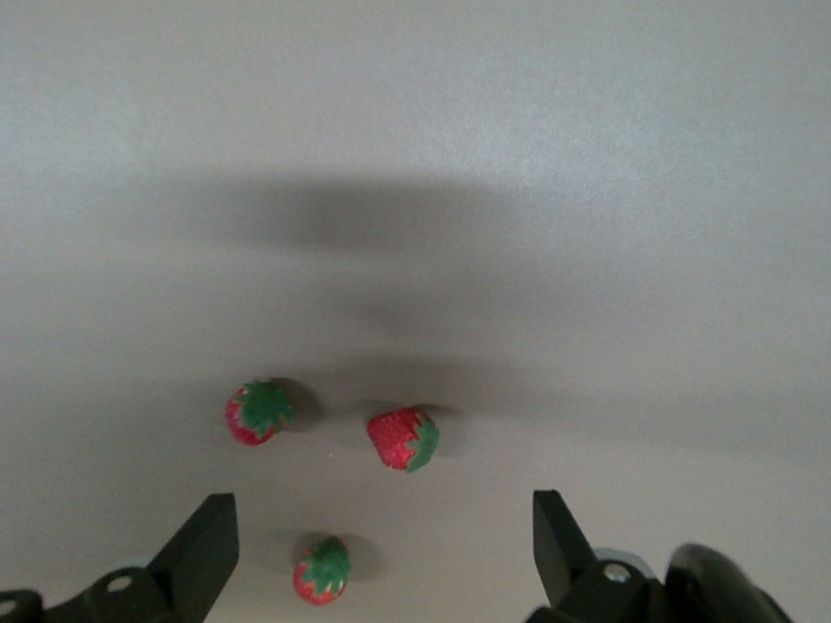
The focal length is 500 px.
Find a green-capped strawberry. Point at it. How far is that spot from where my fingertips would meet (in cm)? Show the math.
Where the fingertips would meet: at (385, 496), depth ≈ 16.4 cm
Green-capped strawberry: at (257, 409), depth ≈ 26.0 cm
Ahead = object depth - fingertip depth = 26.0 - 16.4 = 9.6 cm
Right of the fingertips ≈ -7.3 cm
Down from the fingertips ≈ -1.0 cm
Total distance = √(ahead² + right² + down²) = √(9.6² + (-7.3)² + (-1.0)²) = 12.1 cm
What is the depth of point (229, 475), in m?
0.292
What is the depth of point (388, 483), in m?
0.285
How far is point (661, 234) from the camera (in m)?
0.239
